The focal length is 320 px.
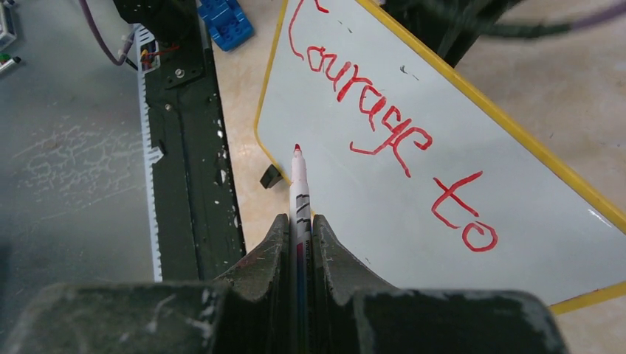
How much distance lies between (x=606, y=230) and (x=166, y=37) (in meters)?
0.541

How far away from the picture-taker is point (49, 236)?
1.580 feet

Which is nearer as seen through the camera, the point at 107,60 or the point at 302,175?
the point at 302,175

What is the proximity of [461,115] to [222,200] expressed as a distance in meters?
0.313

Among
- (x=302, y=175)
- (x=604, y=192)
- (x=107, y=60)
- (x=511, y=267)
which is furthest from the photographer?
(x=107, y=60)

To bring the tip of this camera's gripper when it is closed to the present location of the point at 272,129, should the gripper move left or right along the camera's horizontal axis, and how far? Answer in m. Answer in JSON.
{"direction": "left", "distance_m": 0.041}

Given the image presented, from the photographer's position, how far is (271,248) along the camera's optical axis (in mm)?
98

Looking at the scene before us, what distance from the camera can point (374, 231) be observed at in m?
0.283

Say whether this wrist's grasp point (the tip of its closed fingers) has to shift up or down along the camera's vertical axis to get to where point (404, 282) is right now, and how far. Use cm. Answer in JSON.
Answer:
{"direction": "down", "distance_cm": 6.8}

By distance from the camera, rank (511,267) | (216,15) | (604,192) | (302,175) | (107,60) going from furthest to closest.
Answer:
(107,60), (216,15), (604,192), (511,267), (302,175)

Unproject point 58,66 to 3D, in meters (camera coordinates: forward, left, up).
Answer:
(0.565, 0.457, 0.202)

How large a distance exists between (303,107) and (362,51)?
0.287ft

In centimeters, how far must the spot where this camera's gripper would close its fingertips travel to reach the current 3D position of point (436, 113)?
11.9

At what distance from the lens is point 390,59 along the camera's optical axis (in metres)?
0.221

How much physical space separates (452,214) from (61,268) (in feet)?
1.753

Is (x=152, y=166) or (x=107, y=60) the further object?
(x=107, y=60)

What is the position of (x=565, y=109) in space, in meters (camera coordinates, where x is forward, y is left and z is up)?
(0.330, -0.263, 0.073)

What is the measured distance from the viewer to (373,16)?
0.221 meters

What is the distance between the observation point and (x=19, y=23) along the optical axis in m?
0.625

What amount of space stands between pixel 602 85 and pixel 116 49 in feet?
2.215

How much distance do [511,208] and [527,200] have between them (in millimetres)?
10

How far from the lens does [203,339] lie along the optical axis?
31mm

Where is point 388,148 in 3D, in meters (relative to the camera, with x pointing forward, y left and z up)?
(0.244, -0.058, 0.024)

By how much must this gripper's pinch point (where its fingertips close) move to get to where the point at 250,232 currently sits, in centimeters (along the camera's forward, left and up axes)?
(24.8, 7.4, -4.6)

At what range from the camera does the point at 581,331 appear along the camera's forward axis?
0.938 feet

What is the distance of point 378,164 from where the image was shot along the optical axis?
25.7cm

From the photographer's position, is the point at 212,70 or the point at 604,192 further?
the point at 212,70
